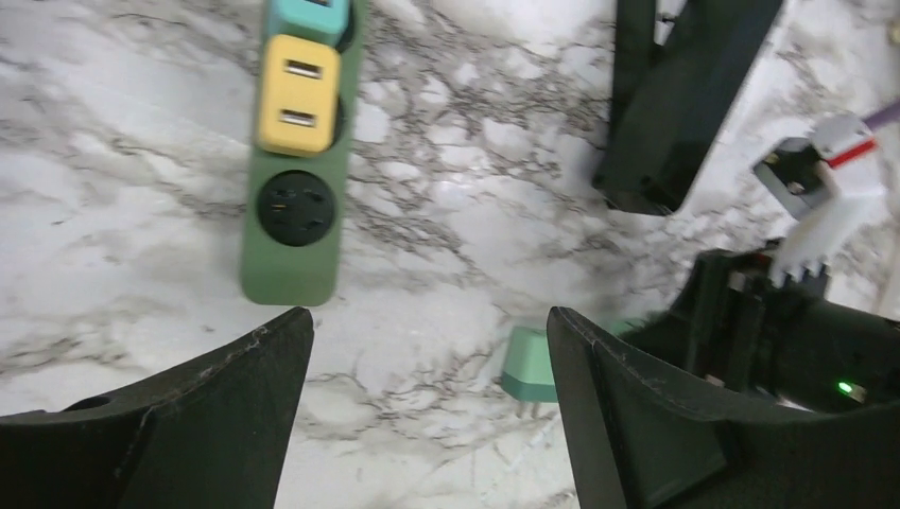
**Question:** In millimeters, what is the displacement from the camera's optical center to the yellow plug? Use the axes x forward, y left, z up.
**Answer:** (170, 57, 61)

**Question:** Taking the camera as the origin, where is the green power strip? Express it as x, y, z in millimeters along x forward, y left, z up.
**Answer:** (223, 79, 5)

